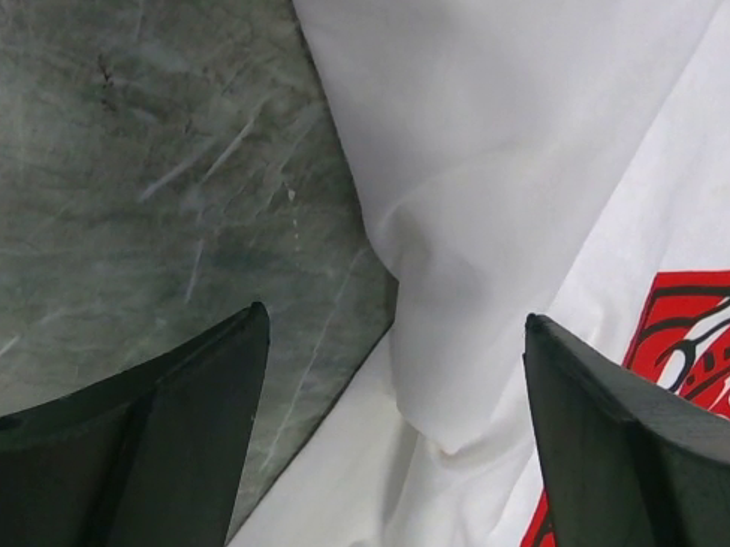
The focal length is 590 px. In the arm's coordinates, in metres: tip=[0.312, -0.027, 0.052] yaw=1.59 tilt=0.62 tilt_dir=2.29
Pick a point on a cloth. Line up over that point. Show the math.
Cloth: at (638, 153)
Going straight down, the gripper lands at: (333, 252)
Error right in the picture ~ 0.121 m
Error up in the picture ~ 0.016 m
Picture right, in the arm's axes = (cos(yaw), sin(yaw)) = (cos(1.59), sin(1.59)) = (-0.019, 1.000)
Picture up, in the arm's axes = (-sin(yaw), cos(yaw)) = (-1.000, -0.019)
Move = error right * picture right + error up * picture up = 0.121 * (-0.019, 1.000) + 0.016 * (-1.000, -0.019) = (-0.018, 0.121) m
Goal = tip + move = (0.312, -0.027) + (-0.018, 0.121) = (0.294, 0.094) m
Distance to move = sqrt((-0.018)**2 + 0.121**2) = 0.122 m
Lined up already (within 0.02 m)? 0.122 >= 0.02, so no
